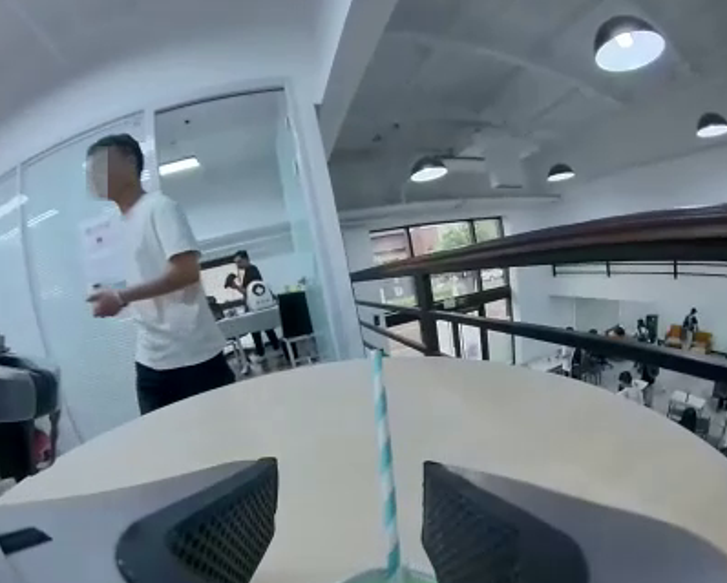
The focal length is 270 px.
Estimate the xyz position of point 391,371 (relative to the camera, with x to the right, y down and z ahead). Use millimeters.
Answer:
(62, 172, 574)

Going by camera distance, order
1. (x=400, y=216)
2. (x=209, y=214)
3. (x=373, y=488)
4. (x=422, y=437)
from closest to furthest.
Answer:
1. (x=373, y=488)
2. (x=422, y=437)
3. (x=209, y=214)
4. (x=400, y=216)

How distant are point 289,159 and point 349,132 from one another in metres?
2.867

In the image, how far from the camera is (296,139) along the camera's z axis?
1.742m

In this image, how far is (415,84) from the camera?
11.228ft

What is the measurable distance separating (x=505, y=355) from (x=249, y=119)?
306.91 inches

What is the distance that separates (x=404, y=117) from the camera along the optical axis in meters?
4.185

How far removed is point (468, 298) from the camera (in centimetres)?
663.5

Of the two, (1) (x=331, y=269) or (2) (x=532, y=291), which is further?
(2) (x=532, y=291)

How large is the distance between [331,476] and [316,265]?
1.654 metres

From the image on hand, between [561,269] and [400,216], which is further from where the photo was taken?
[561,269]

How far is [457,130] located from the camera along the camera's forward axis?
4724 mm

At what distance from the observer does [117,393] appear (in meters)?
1.346

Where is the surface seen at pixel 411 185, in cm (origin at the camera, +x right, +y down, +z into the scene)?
(92.5, -202.2, 514.0)

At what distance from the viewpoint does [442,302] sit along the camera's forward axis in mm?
6437

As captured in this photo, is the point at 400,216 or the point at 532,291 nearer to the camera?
the point at 400,216

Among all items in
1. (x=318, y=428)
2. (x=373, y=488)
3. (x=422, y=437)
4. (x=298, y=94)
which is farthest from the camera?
(x=298, y=94)

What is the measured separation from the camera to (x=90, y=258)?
4.368 ft

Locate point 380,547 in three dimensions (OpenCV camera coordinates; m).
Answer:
(0.017, 0.199, 0.163)

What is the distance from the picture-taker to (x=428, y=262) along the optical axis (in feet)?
3.580

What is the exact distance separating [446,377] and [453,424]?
16.6 centimetres

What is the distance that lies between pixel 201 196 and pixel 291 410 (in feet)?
14.709

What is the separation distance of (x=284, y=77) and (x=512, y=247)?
1.985 metres
